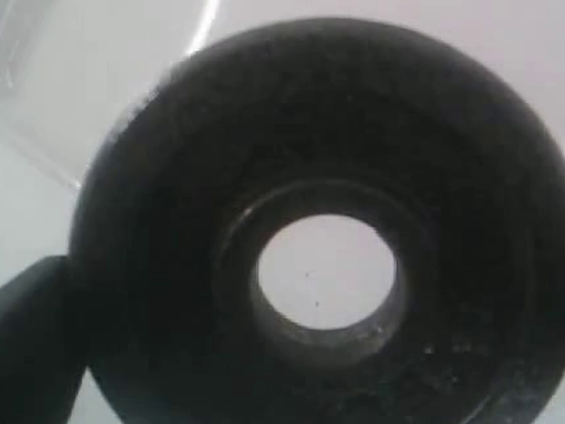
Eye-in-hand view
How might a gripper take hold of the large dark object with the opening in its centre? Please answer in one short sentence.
Place one finger inside the central hole and the other against the outer edge, then close gently.
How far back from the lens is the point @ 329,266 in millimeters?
266
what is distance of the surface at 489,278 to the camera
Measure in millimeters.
98
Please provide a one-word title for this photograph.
Ring
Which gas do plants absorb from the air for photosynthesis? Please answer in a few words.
Carbon dioxide
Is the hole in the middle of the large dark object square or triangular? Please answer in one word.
Round
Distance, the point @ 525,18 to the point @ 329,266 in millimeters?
124
